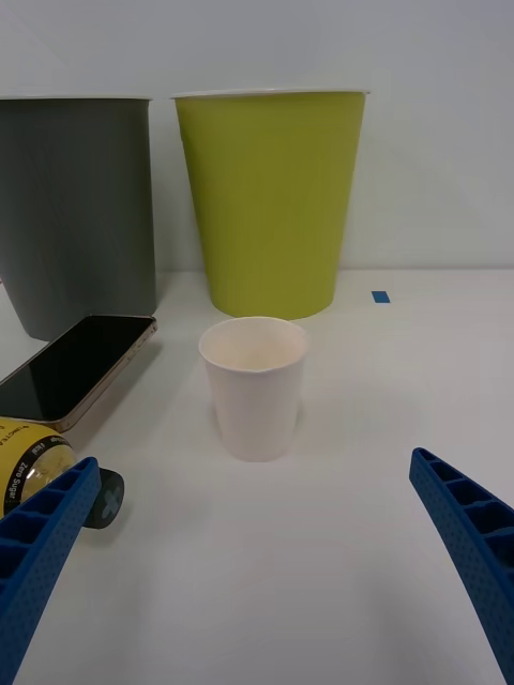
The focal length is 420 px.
Prompt: Is the yellow-labelled bottle at column 26, row 462 farther from the camera than the light green bin at column 271, row 198?
Response: No.

Prompt: How far into the scene is the gray bin at column 75, row 215, counting from the camera in mm? Reply in plain English.
Response: I'd estimate 380 millimeters.

Prompt: Which has the lower depth value, the black smartphone at column 75, row 366 or the small white paper cup at column 256, row 385? Reply in plain English.
Response: The small white paper cup is closest.

Prompt: Compare the spot at pixel column 74, row 333 with the spot at pixel column 490, row 75: which one is closer to the camera? Reply in plain English.
Response: The closer one is the spot at pixel column 74, row 333.

Prompt: Camera distance of the spot at pixel column 366, row 450 in mm? Reply in plain English.
Response: Roughly 296 millimeters.

Prompt: Is the spot at pixel column 428, row 82 farther from the camera than the spot at pixel column 290, row 553, or is it the other way around? Reply in plain English.
Response: Farther: the spot at pixel column 428, row 82

Prompt: Could you work out the distance between the small white paper cup at column 256, row 385 and the black smartphone at column 75, row 366 in mm? Reply in plain English.
Response: About 164 millimeters apart.

Prompt: If I'm looking through this camera, how far away is the spot at pixel column 168, row 498 in mm? Reply in plain English.
Response: The depth is 264 millimeters.

